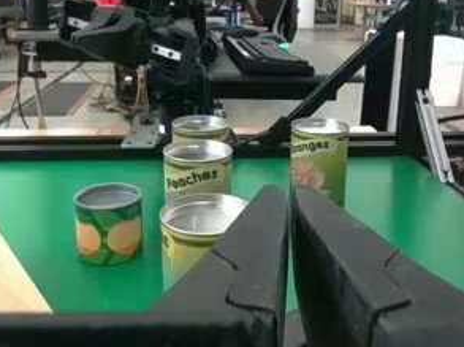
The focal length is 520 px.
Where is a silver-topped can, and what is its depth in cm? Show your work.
Pixel: (197, 159)
Edge pixels: (165, 171), (230, 168)
Apparent size = √((230 - 165)² + (171 - 168)²) = 65 px
Physical size ≈ 6.4 cm
Distance = focal length × physical size / apparent size = 520 × 6.4 / 65 = 51.2 cm
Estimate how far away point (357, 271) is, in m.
0.067
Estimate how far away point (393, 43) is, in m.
0.865
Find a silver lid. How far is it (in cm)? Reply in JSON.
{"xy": [200, 214], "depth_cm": 35.7}
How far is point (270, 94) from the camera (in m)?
1.176
